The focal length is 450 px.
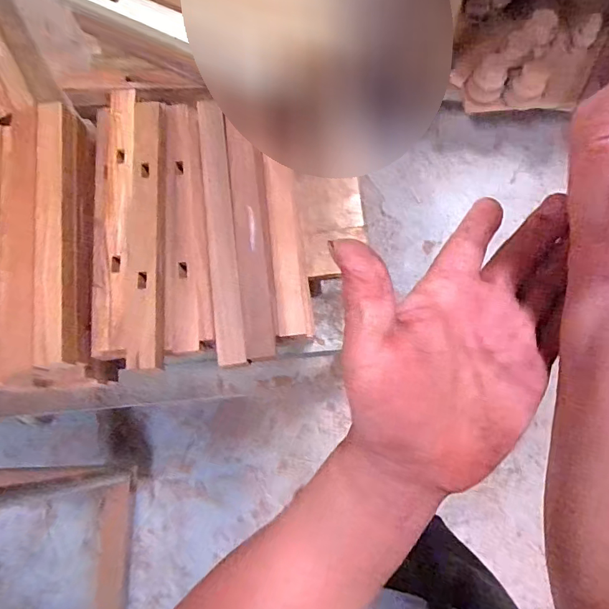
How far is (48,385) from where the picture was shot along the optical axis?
0.513 m

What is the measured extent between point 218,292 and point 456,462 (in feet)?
1.064

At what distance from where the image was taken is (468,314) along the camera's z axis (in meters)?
0.224

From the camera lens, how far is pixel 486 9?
4.386ft

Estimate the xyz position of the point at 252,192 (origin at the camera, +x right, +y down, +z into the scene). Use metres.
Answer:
(-0.059, -0.127, 0.510)

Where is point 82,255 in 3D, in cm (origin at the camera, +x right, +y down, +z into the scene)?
(-25.4, -5.7, 52.3)

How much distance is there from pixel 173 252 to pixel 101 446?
3.430ft

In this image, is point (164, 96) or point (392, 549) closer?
point (392, 549)

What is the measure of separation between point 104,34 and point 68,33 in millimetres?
246

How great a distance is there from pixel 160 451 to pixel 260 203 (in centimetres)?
97.7

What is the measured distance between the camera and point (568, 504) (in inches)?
9.14

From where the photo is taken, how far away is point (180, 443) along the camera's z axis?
1276mm

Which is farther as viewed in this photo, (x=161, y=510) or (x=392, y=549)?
(x=161, y=510)

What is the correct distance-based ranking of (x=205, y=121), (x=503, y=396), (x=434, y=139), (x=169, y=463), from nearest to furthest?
(x=503, y=396)
(x=205, y=121)
(x=169, y=463)
(x=434, y=139)

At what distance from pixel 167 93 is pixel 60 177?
167 millimetres

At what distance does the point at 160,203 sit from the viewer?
0.530 m

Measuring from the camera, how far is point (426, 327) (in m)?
0.217

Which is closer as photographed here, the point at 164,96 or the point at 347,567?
the point at 347,567

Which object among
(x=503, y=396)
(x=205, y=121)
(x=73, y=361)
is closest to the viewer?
(x=503, y=396)

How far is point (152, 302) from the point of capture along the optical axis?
1.616 feet

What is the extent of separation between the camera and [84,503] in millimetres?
1243

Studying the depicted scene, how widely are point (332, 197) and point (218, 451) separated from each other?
86.5 cm

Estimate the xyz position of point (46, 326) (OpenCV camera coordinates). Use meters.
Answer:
(-0.268, 0.022, 0.478)
